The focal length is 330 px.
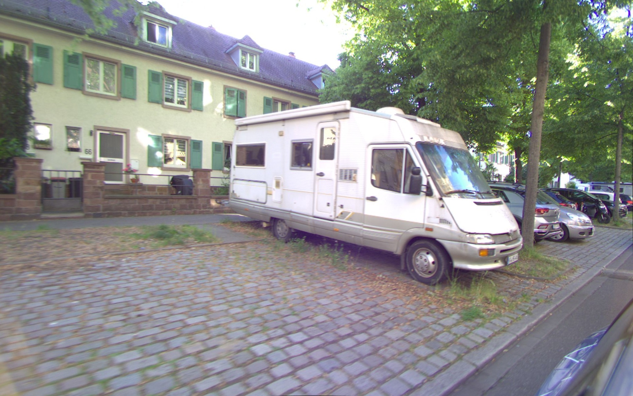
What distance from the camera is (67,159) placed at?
41.3 feet

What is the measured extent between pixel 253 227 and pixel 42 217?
5861 mm

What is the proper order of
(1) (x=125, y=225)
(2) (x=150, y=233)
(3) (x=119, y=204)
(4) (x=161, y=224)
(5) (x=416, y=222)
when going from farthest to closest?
(3) (x=119, y=204), (1) (x=125, y=225), (4) (x=161, y=224), (2) (x=150, y=233), (5) (x=416, y=222)

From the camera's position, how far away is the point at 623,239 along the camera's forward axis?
10.6 m

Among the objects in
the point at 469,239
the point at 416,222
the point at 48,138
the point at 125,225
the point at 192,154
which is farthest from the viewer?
the point at 192,154

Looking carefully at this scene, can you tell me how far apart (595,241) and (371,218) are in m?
8.71

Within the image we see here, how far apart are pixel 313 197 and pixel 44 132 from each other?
11.8 metres

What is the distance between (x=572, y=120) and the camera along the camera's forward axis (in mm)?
16924

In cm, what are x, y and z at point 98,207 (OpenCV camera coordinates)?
(-647, 37, 988)

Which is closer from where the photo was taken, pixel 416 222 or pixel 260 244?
pixel 416 222

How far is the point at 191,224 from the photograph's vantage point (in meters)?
8.45

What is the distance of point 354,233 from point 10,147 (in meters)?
9.25

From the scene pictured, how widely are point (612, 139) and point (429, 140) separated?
62.8 feet

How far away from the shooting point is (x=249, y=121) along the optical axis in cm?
816

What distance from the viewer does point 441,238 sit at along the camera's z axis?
15.6ft

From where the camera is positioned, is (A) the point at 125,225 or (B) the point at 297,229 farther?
(A) the point at 125,225

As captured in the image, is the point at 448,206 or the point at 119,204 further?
the point at 119,204

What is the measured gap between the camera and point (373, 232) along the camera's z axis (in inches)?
216

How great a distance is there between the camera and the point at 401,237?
206 inches

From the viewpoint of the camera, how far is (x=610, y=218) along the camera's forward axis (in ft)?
49.0

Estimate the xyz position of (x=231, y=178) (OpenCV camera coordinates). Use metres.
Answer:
(-2.23, -0.41, 9.08)

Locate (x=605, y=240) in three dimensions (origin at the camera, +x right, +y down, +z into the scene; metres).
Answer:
(9.14, 1.38, 10.22)

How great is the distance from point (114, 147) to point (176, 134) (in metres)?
2.59
